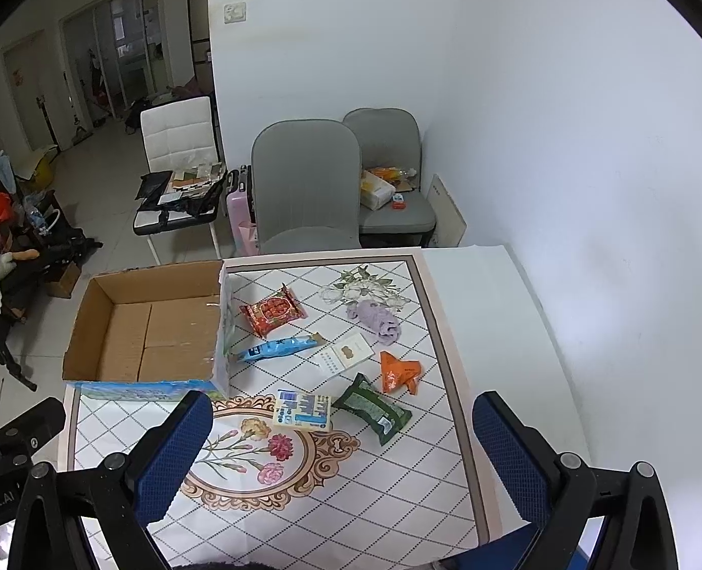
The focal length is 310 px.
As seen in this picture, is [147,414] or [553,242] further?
[553,242]

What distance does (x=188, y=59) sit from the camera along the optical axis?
2.49 m

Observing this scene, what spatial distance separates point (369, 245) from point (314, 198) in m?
0.37

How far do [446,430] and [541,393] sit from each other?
253 millimetres

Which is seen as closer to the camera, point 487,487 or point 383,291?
point 487,487

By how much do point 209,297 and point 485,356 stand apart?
0.61 metres

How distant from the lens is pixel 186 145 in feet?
4.25

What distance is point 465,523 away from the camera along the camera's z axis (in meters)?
0.40

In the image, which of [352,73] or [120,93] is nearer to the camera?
[352,73]

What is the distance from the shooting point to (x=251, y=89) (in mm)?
1103

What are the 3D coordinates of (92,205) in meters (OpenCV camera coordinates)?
(-2.130, -0.700, 1.868)

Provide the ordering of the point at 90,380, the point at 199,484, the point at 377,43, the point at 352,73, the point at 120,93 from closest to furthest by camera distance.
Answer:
the point at 199,484, the point at 90,380, the point at 377,43, the point at 352,73, the point at 120,93

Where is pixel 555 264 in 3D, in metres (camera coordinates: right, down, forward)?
(0.513, -0.060, 0.663)

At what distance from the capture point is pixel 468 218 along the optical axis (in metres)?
1.06

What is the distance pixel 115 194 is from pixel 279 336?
7.875 feet

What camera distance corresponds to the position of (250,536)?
369mm

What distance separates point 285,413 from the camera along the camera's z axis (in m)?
0.51

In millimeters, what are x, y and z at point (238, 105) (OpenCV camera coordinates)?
(-486, -800, 1150)

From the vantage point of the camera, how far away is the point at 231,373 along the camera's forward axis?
544 mm

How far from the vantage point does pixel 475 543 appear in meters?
0.38

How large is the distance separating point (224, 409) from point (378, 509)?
326 mm

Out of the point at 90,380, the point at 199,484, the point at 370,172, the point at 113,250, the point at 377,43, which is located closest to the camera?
the point at 199,484

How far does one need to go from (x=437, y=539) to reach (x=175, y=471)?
0.53 meters
